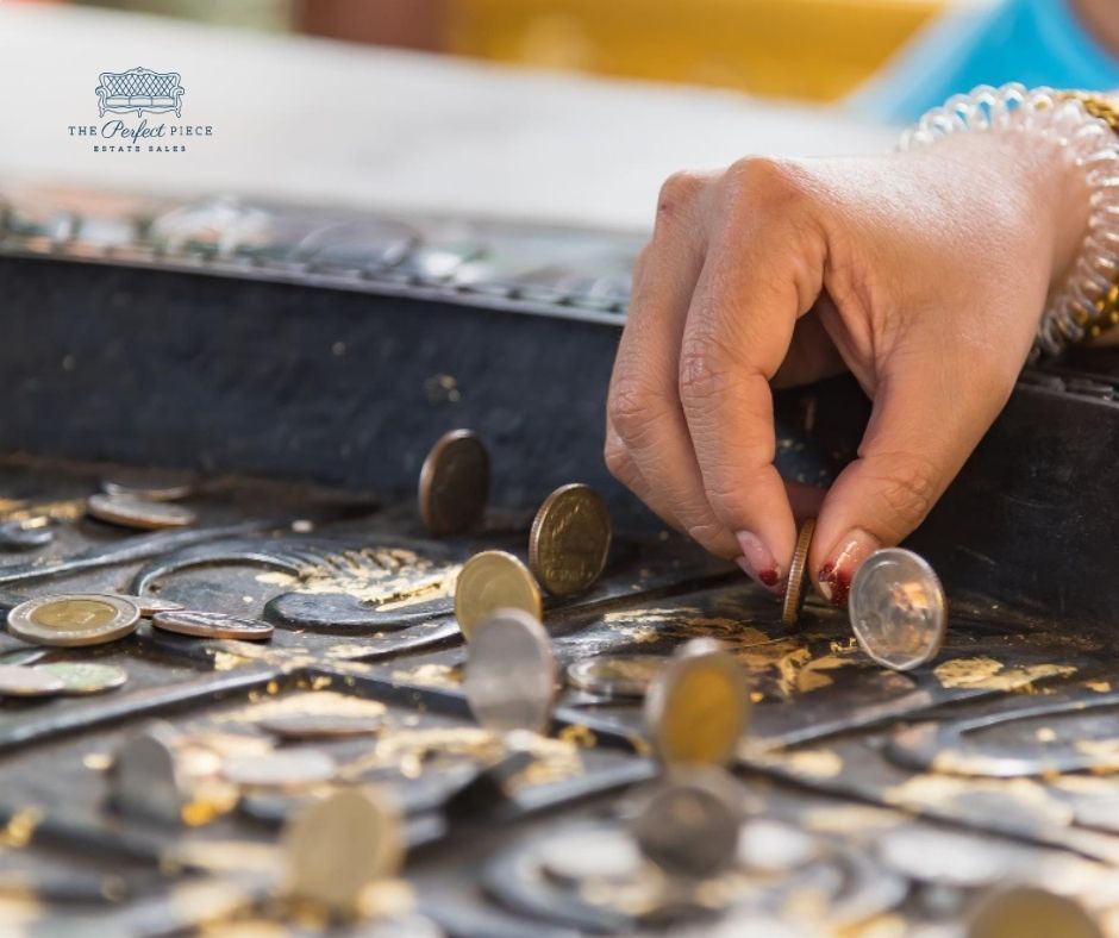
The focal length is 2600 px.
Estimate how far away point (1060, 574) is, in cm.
55.2
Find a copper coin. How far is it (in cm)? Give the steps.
Pixel: (211, 625)
Opposite edges: (151, 619), (274, 630)
Size in the image = √((274 − 151)² + (630 − 619)²) = 123 px
True size ≈ 2.4 cm
Depth = focal length × true size / size in the image = 2600 × 2.4 / 123 = 50.7 cm
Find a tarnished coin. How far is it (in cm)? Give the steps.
Pixel: (73, 619)
Opposite edges: (8, 621), (138, 617)
Size in the image = √((138 − 8)² + (621 − 617)²) = 130 px
True size ≈ 2.5 cm
Depth = focal length × true size / size in the image = 2600 × 2.5 / 130 = 50.0 cm
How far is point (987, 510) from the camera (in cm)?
56.5
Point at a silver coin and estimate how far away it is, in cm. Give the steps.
Pixel: (511, 673)
Opposite edges: (507, 610), (513, 730)
Size in the image = √((513 − 507)² + (730 − 610)²) = 120 px
True size ≈ 2.1 cm
Depth = focal length × true size / size in the image = 2600 × 2.1 / 120 = 45.5 cm
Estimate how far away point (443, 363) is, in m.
0.644
